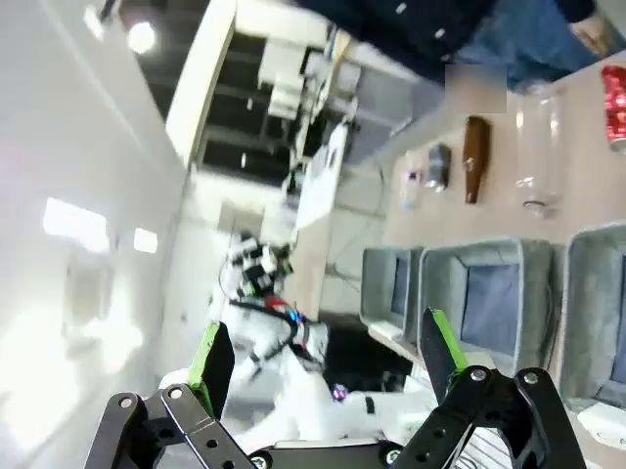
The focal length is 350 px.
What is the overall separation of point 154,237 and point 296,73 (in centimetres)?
265.8

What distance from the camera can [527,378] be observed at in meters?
0.087

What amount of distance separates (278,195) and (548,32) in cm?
518.3

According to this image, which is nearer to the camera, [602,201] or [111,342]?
[602,201]

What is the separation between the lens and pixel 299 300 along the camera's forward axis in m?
2.434

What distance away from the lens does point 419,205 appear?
38.93 inches

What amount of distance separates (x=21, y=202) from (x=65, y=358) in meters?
1.356

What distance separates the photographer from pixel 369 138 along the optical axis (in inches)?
157.51

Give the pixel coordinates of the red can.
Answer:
(613, 92)

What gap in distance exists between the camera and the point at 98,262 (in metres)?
2.804

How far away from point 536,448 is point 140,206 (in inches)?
159.02

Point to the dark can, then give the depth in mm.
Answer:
(437, 169), 841 mm

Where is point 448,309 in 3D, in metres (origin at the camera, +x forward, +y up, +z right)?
(0.706, -0.142, 0.283)

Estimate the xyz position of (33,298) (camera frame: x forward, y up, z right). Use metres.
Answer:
(1.824, -0.377, -1.847)

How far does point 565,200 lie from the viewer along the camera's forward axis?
471 mm

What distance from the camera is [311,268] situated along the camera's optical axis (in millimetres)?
2267

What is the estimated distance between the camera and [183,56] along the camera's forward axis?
150.65 inches

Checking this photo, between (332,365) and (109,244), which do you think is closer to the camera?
(332,365)

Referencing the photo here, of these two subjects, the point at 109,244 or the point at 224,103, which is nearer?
the point at 109,244
